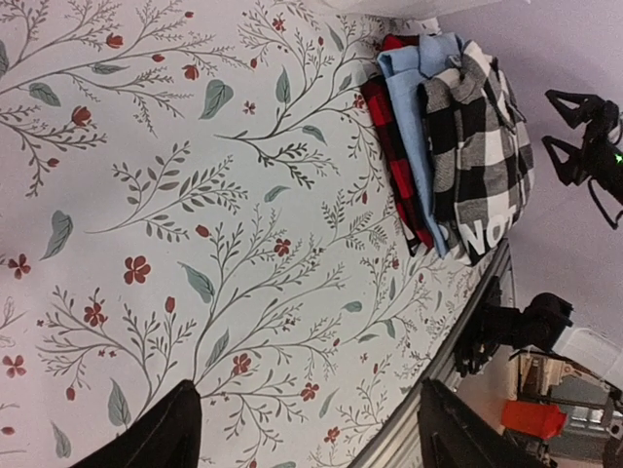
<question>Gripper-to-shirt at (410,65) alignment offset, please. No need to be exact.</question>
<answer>right by 4 inches; up by 4 inches</answer>
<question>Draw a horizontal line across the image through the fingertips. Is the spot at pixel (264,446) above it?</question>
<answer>no</answer>
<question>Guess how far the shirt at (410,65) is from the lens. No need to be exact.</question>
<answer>around 11 inches</answer>
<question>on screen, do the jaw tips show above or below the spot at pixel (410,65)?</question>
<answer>below</answer>
